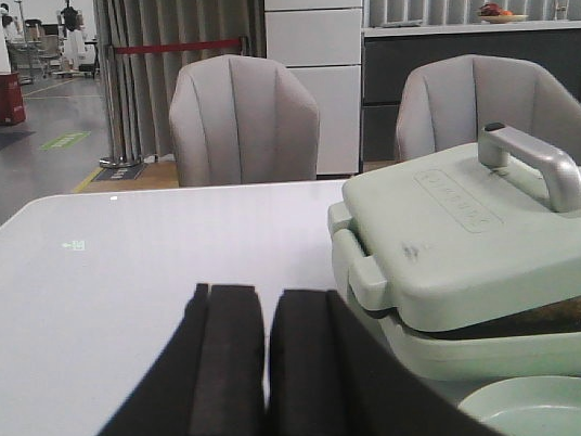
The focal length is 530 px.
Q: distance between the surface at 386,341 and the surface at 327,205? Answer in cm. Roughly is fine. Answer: 39
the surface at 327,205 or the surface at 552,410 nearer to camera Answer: surface at 552,410
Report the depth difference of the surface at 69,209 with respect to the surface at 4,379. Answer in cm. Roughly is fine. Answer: 39
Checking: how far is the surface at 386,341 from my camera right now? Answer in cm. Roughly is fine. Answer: 43
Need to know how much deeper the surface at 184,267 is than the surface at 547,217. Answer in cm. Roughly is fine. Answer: 23
